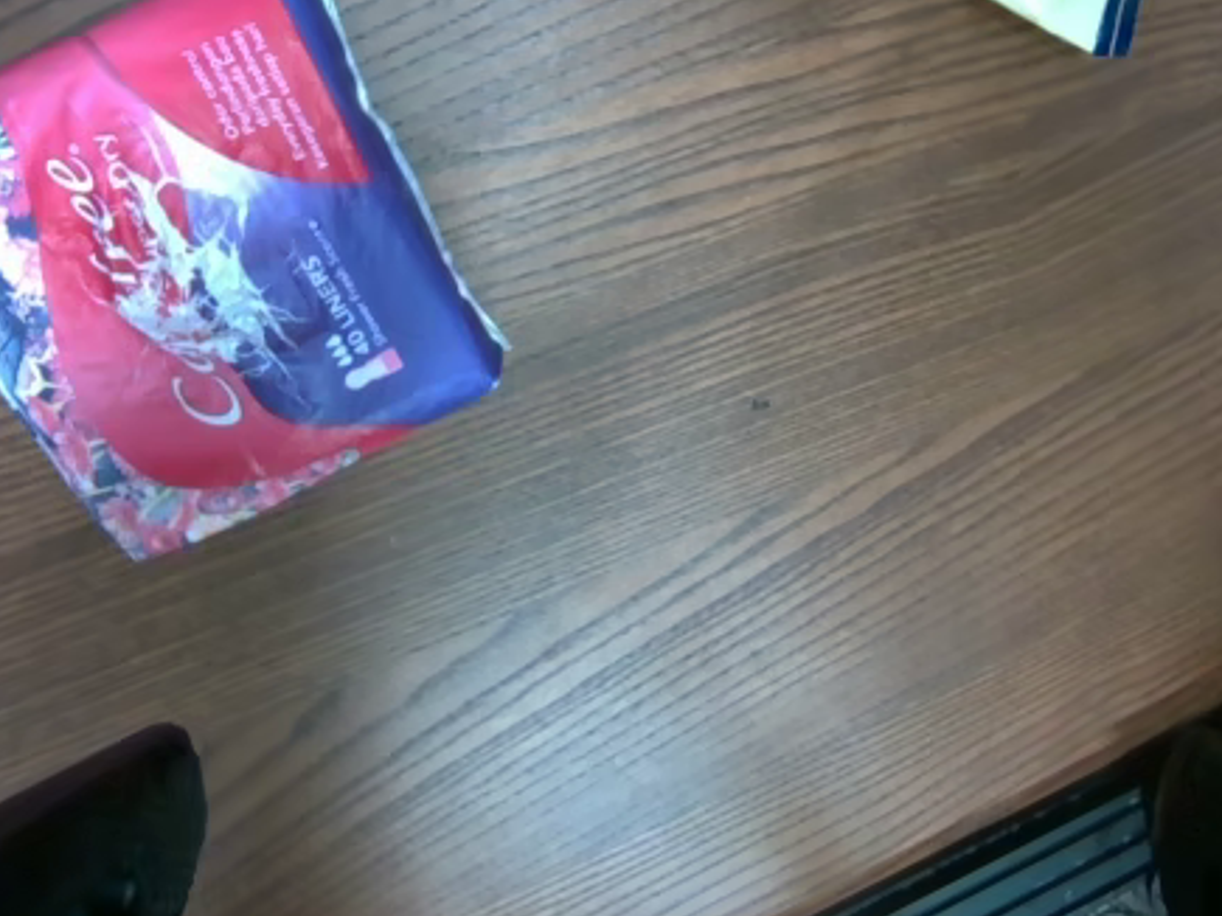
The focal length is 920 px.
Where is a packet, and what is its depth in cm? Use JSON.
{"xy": [150, 209], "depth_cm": 23.0}
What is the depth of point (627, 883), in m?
0.395
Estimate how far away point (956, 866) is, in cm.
43.3
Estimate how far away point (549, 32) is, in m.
0.299
